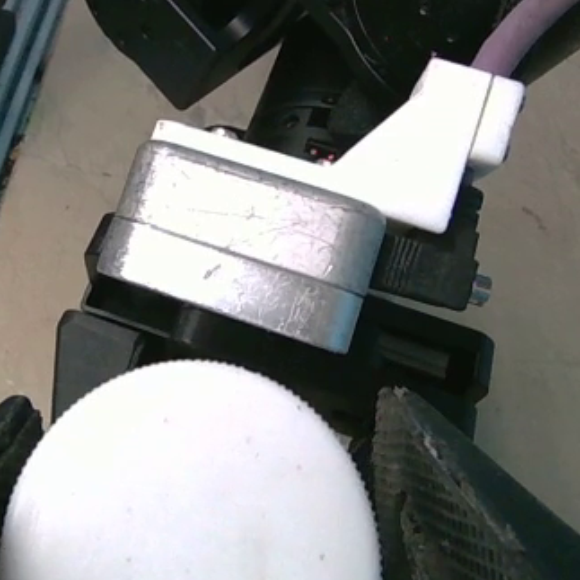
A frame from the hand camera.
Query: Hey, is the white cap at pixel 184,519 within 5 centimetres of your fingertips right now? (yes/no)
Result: yes
